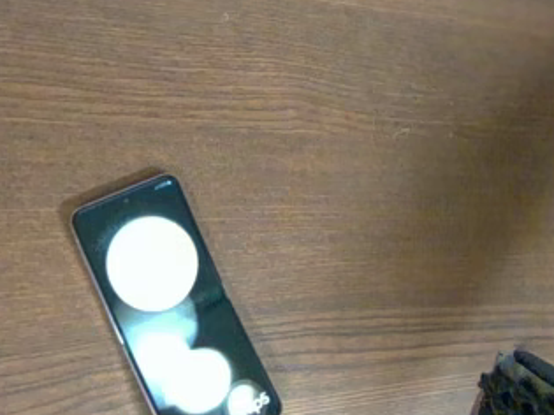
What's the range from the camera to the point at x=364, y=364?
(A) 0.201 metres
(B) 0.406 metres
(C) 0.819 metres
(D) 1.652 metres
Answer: B
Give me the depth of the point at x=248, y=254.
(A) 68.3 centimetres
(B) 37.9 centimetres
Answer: B
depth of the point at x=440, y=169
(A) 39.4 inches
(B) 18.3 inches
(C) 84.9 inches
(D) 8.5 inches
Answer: B
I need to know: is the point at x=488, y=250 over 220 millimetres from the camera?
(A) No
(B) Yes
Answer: B
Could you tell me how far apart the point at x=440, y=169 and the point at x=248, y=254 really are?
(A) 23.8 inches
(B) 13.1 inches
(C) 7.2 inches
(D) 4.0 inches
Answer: C
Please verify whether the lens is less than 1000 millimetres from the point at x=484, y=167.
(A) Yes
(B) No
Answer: A
